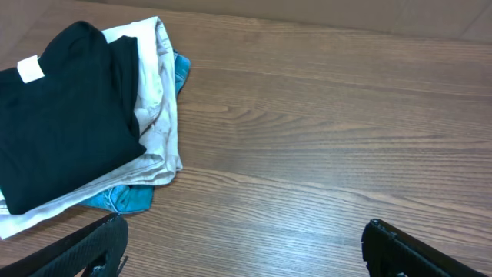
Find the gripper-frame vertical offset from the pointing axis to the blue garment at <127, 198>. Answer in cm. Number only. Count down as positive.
14.6
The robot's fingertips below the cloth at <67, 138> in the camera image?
Yes
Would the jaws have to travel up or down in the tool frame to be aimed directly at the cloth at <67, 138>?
down
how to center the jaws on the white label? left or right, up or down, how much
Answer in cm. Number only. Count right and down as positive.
-29.4, -0.8
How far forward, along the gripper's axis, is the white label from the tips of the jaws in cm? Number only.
26.9
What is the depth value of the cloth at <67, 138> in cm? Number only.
27.4
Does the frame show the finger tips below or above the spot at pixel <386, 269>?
Above
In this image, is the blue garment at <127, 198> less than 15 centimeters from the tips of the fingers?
No
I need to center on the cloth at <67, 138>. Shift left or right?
left
